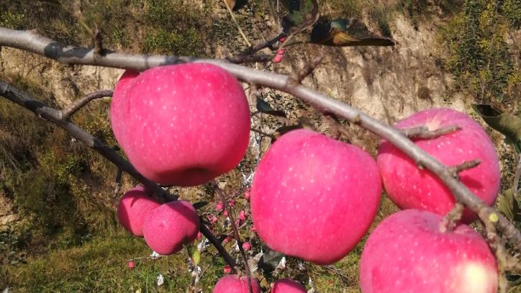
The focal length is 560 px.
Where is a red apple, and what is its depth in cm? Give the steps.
Position in the image: (182, 122)
Endpoints: (110, 112), (248, 132)
Size in pixels = √((248 - 110)² + (132 - 112)²) = 139 px
Physical size ≈ 8.9 cm
Depth = focal length · physical size / size in pixels = 560 · 8.9 / 139 = 35.9 cm
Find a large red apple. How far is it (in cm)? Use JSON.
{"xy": [427, 280], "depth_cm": 32.9}
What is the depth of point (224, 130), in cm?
35.6
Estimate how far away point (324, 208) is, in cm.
35.7
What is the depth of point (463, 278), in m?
0.323
